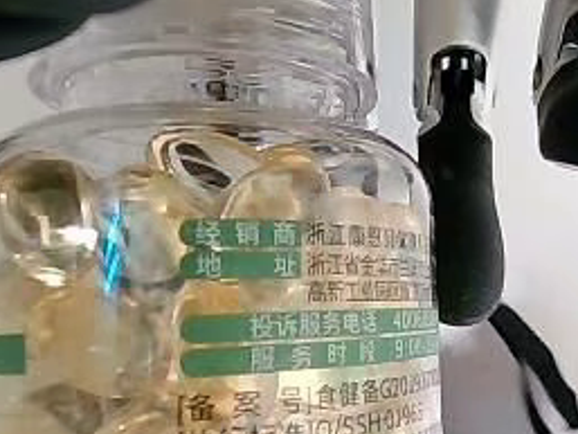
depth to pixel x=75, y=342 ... 78 millimetres
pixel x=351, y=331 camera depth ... 81 millimetres
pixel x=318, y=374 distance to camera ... 78 millimetres
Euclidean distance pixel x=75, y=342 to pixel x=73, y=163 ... 20 millimetres
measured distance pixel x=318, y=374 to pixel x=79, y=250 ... 29 millimetres
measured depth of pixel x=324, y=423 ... 78 millimetres
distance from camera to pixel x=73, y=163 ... 83 millimetres
